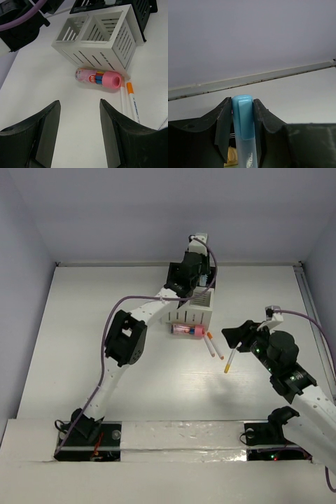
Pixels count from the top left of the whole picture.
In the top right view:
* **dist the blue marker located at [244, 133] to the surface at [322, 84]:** 40cm
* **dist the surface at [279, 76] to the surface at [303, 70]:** 10cm
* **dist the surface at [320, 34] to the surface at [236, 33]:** 26cm
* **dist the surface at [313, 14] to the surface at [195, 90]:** 36cm
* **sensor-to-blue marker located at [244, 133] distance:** 14cm
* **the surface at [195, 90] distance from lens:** 37cm
